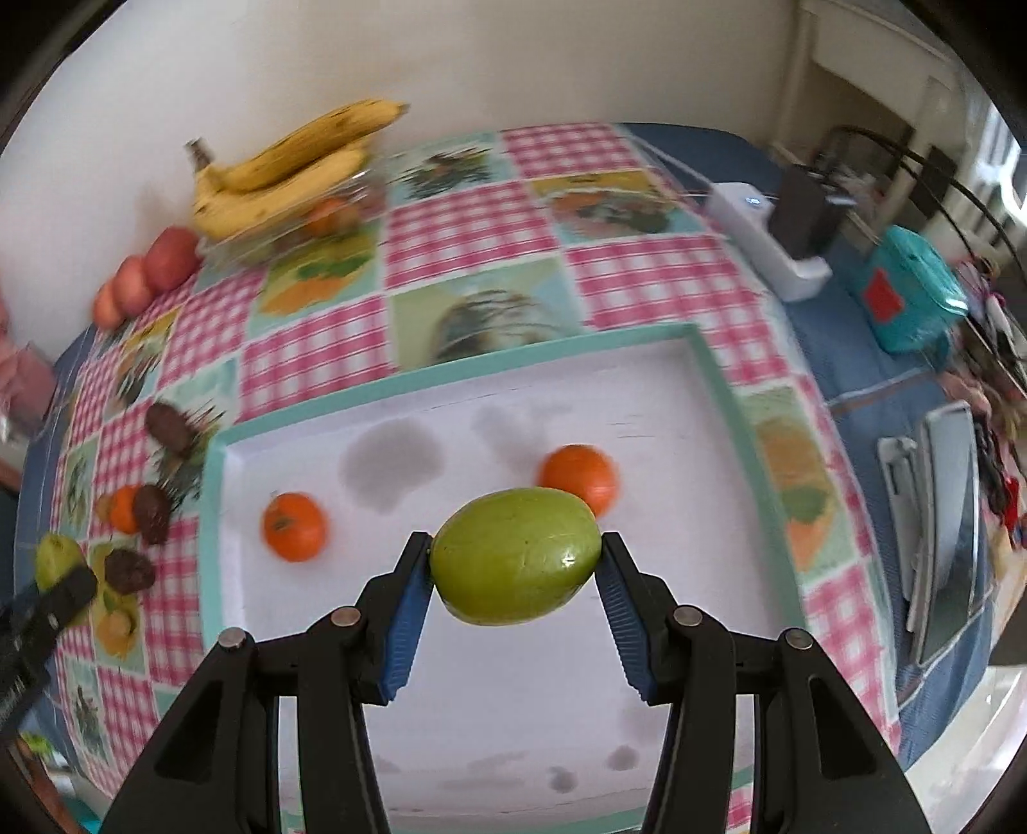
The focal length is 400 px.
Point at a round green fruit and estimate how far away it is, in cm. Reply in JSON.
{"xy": [511, 554], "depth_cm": 10.0}
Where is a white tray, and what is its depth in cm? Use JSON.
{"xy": [515, 725], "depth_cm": 14.8}
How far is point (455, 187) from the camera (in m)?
0.303
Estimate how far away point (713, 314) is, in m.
0.219
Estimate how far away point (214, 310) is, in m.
0.273
